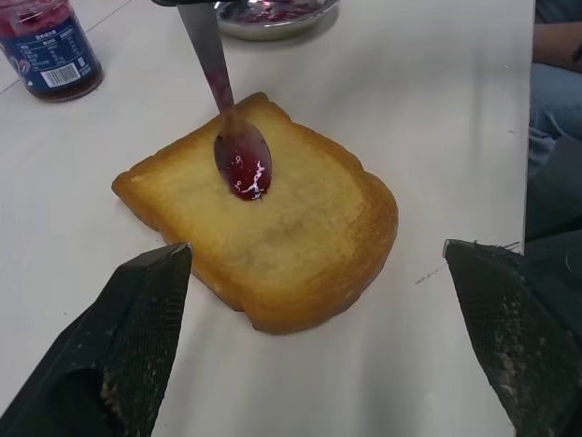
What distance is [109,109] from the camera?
27.6cm

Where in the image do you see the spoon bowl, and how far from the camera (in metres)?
(241,162), 0.193 metres

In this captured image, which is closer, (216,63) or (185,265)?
(185,265)

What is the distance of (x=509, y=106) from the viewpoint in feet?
0.841

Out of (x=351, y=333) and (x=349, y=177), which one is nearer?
(x=351, y=333)

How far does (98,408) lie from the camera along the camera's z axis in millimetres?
57

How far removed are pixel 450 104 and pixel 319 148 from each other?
0.383ft

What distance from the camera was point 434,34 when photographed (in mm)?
319

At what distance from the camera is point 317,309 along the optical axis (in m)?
0.160

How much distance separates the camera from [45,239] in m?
0.204

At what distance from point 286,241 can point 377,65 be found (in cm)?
19.1

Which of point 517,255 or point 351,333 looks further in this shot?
point 351,333

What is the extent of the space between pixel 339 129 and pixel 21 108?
0.244m

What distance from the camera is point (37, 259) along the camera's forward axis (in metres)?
0.196

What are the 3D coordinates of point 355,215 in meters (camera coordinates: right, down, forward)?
(0.032, -0.002, 0.182)

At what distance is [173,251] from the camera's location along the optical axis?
0.285 feet

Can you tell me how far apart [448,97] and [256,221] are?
178mm

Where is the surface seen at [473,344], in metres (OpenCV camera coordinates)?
(0.044, 0.031, 0.089)
